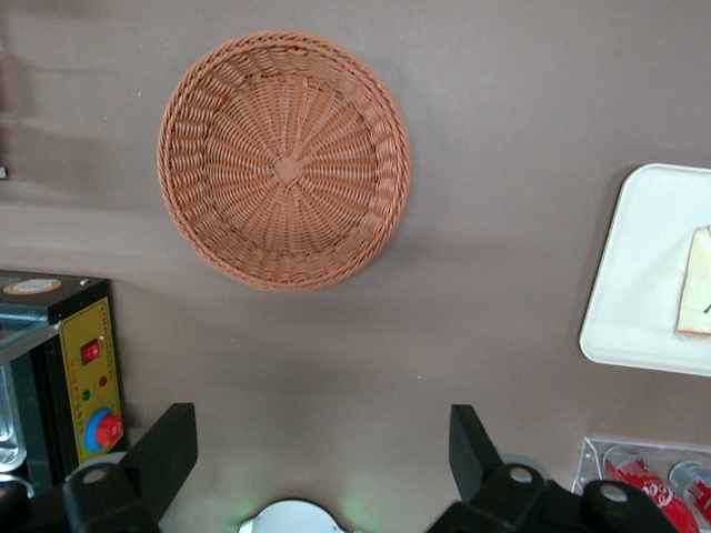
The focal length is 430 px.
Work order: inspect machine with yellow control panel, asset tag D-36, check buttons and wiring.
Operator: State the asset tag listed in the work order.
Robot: D-36
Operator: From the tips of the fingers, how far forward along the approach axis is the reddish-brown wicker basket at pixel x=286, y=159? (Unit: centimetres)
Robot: about 39.6 centimeters
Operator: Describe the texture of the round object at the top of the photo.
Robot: woven wicker
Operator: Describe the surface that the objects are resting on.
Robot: a plain grey surface
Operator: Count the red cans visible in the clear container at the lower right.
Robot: two
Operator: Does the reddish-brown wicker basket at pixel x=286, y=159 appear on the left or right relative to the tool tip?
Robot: left
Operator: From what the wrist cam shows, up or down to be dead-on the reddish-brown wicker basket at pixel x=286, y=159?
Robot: up
